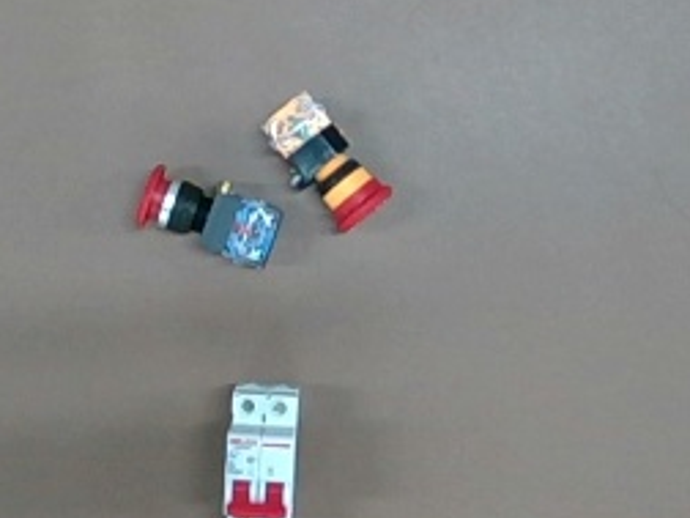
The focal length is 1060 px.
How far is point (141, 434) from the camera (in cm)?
61.9
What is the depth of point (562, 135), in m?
0.612
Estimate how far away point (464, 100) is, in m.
0.612
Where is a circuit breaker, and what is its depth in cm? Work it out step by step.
Location: (261, 459)
Edge pixels: (227, 458), (298, 462)
Size in the image = sqrt((298 - 227)^2 + (462 - 458)^2) = 71 px
Actual size: about 3.7 cm
Distance from the camera = focal length * actual size / size in the image = 1060 * 3.7 / 71 = 55.2 cm
